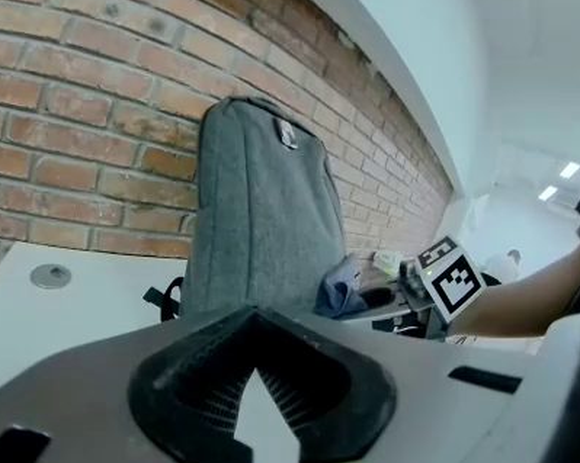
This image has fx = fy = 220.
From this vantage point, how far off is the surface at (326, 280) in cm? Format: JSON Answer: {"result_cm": 29.7}
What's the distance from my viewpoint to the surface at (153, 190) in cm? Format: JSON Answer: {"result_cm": 35.0}
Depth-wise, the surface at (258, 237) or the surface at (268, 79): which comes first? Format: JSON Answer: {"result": "surface at (258, 237)"}
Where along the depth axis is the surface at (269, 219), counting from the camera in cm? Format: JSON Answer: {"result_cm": 26.2}
